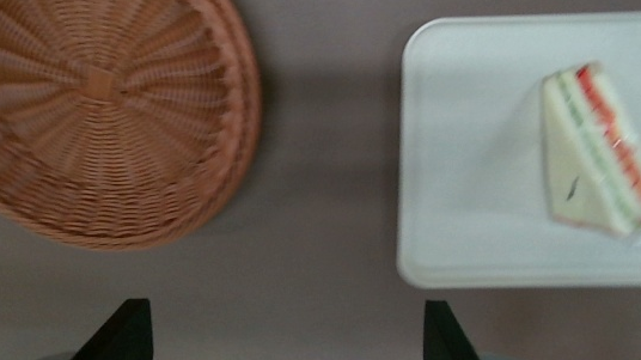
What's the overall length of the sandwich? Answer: About 0.147 m, I think.
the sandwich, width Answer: 0.093 m
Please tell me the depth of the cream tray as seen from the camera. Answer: I'd estimate 0.438 m.
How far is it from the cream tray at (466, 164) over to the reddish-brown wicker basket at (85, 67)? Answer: My estimate is 0.358 m.
